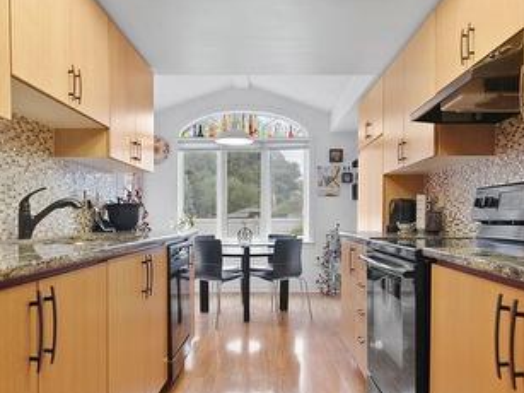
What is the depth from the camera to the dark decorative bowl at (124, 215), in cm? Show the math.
Opposite edges: (105, 209), (140, 209)
Real span across the line of sight: about 25.0 cm
Apparent span = 140 - 105 = 35 px
Focal length: about 420 px
Depth = focal length * real span / apparent span = 420 * 25.0 / 35 = 300.0 cm
